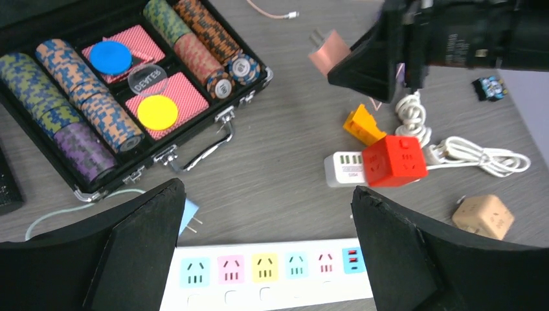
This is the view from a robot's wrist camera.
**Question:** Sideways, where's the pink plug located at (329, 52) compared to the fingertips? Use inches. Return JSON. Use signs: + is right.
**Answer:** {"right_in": 2.6}

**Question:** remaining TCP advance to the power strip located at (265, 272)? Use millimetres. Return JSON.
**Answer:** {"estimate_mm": 30}

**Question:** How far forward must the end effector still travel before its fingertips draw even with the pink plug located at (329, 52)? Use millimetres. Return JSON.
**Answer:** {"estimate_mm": 216}

